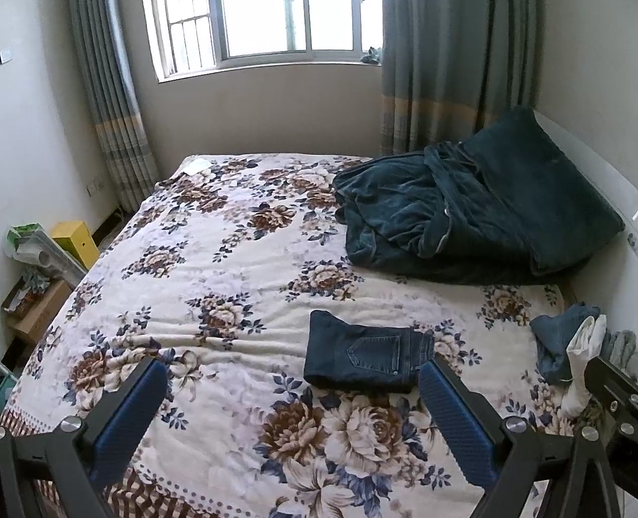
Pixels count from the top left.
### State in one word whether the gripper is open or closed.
Open

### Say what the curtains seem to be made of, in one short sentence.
The curtains seem to be made of woven fabric.

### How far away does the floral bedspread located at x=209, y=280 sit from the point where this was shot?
102.2 cm

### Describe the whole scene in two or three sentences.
A bedroom is seen from above a bed with a flower-patterned cover, with a folded pair of dark jeans lying near the middle. Dark teal bedding is heaped toward the right, and more clothes are piled near the right edge. Behind the bed is a bright window with grey curtains, and black robotic gripper parts with blue pads reach in from the bottom.

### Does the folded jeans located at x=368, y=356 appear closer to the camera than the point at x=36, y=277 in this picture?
yes

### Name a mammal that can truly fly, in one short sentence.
A bat is a mammal that can truly fly.

